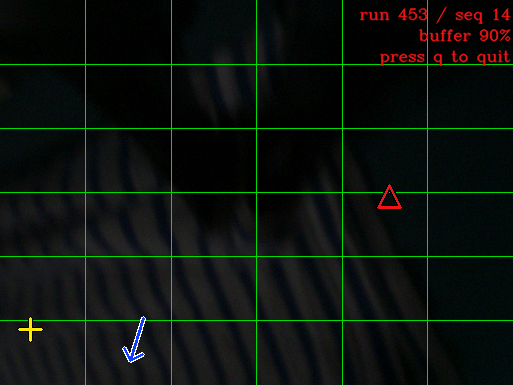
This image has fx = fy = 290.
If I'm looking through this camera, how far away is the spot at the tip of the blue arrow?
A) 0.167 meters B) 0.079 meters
A
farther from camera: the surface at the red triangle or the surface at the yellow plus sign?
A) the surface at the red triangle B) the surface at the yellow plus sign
B
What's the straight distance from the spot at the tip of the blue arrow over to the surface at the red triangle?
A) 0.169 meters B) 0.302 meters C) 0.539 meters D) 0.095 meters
A
